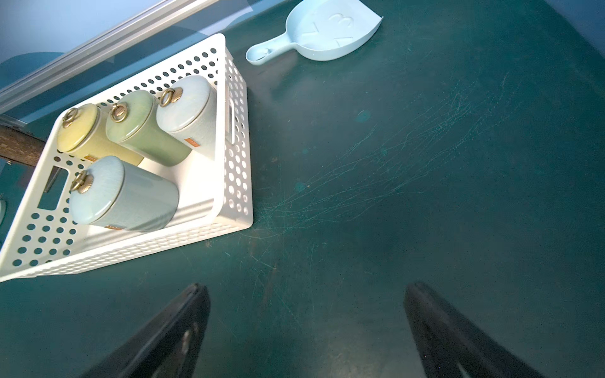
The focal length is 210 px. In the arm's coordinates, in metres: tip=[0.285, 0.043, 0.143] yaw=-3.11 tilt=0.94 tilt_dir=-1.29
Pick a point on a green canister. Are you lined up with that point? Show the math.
Green canister: at (133, 129)
Spot straight below the gripper: (350, 294)
Error right in the image ≈ -0.261 m
Error up in the image ≈ 0.181 m
Image right, in the arm's axes = (cos(yaw), sin(yaw)) = (cos(-3.11), sin(-3.11)) = (-1.000, -0.032)
Image up, in the arm's axes = (-sin(yaw), cos(yaw)) = (0.032, -1.000)
Move = error right · image right + error up · image up = -0.261 · (-1.000, -0.032) + 0.181 · (0.032, -1.000) = (0.267, -0.173) m
Target = tip + move = (0.285, 0.043) + (0.267, -0.173) = (0.552, -0.130) m
Distance to move = √(0.267² + (-0.173)²) = 0.318 m
Lined up (within 0.02 m)? 0.318 ≥ 0.02, so no
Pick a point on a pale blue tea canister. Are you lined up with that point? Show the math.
Pale blue tea canister: at (120, 197)
Spot straight below the gripper: (350, 294)
Error right in the image ≈ -0.254 m
Error up in the image ≈ 0.093 m
Image right, in the arm's axes = (cos(yaw), sin(yaw)) = (cos(-3.11), sin(-3.11)) = (-1.000, -0.032)
Image up, in the arm's axes = (-sin(yaw), cos(yaw)) = (0.032, -1.000)
Move = error right · image right + error up · image up = -0.254 · (-1.000, -0.032) + 0.093 · (0.032, -1.000) = (0.257, -0.085) m
Target = tip + move = (0.285, 0.043) + (0.257, -0.085) = (0.542, -0.042) m
Distance to move = √(0.257² + (-0.085)²) = 0.271 m
Lined up (within 0.02 m)? 0.271 ≥ 0.02, so no
